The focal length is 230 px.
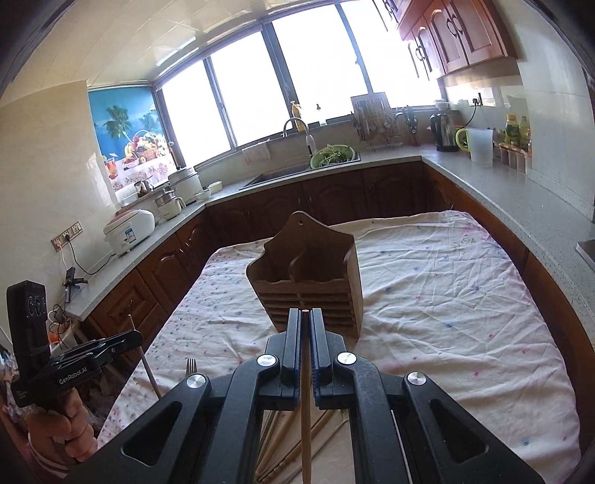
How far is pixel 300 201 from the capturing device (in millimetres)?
1356

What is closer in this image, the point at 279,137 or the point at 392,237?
the point at 392,237

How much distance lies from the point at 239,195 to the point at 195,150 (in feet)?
3.905

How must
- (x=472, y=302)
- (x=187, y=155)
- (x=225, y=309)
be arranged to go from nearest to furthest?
1. (x=472, y=302)
2. (x=225, y=309)
3. (x=187, y=155)

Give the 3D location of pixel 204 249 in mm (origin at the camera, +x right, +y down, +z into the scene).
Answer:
(-664, -40, 1463)

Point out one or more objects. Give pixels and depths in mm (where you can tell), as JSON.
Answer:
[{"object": "kettle", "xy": [443, 132], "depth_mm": 978}, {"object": "sink", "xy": [289, 171]}, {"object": "wooden chopstick", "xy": [306, 410]}]

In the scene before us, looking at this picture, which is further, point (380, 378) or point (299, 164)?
point (299, 164)

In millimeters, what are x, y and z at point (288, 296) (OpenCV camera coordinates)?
(-19, 58, 322)

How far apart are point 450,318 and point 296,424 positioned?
0.272m

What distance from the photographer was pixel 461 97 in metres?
1.083

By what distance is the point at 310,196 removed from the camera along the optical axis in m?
1.325

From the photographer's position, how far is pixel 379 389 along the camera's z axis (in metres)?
0.060

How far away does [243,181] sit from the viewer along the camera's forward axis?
1744 millimetres

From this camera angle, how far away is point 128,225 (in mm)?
1051

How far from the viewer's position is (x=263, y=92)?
1643mm

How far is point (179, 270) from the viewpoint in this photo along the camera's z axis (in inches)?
48.39

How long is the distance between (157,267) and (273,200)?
2.622 feet

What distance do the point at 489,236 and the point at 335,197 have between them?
968mm
